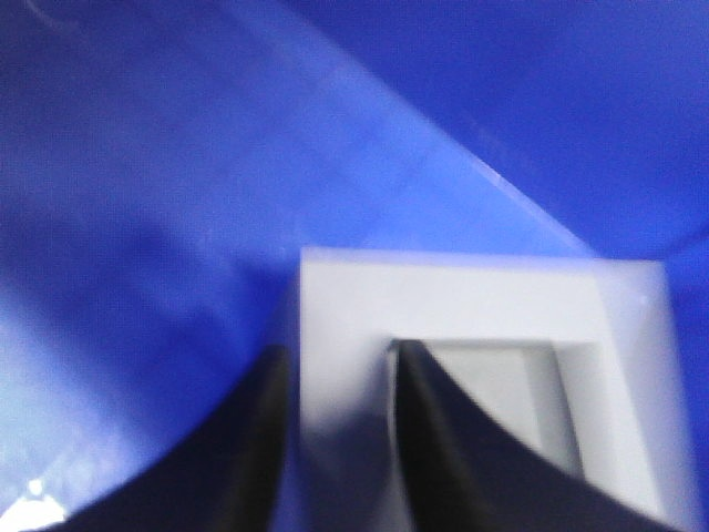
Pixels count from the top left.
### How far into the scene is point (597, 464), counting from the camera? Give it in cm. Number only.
15.2

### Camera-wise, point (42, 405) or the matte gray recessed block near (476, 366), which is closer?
matte gray recessed block near (476, 366)

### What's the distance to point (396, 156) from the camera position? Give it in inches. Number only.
10.8

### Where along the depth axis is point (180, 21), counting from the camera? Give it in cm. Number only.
26.9

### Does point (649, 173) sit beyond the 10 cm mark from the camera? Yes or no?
Yes

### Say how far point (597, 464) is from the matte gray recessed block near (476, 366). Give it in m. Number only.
0.042

